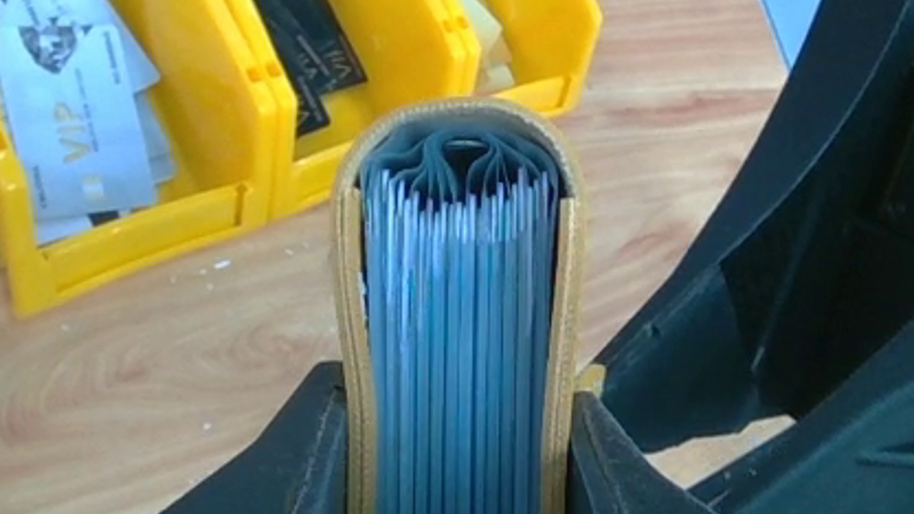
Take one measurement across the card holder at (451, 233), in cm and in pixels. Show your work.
True size: about 2.8 cm
Edge pixels: (343, 373), (572, 373)
Size in pixels = 572 - 343 = 229 px
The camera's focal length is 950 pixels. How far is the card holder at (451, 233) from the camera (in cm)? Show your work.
Distance from the camera = focal length * true size / size in pixels = 950 * 2.8 / 229 = 11.6 cm
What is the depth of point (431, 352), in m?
0.117
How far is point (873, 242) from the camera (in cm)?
20.6
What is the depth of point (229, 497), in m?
0.096
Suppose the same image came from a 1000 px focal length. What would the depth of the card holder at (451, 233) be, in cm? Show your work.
Distance from the camera = focal length * true size / size in pixels = 1000 * 2.8 / 229 = 12.2 cm
